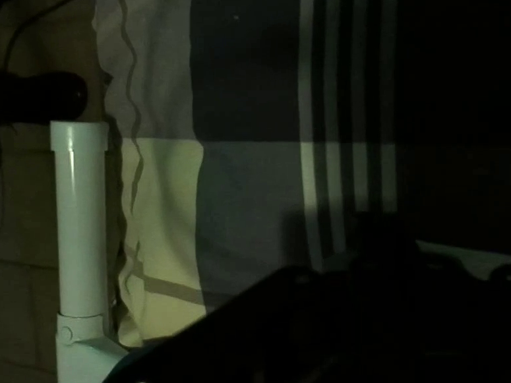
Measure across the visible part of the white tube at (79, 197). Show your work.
Actual size ~ 12.1 cm
Edges: (79, 122), (80, 317)
Size in pixels = sqrt((80 - 79)**2 + (317 - 122)**2) = 195 px
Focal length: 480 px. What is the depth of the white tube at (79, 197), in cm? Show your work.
Depth = focal length * actual size / size in pixels = 480 * 12.1 / 195 = 29.8 cm
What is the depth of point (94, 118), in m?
1.084
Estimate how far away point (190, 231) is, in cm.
22.7
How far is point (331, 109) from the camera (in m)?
0.179
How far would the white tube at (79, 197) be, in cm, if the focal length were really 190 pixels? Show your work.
Depth = focal length * actual size / size in pixels = 190 * 12.1 / 195 = 11.8 cm
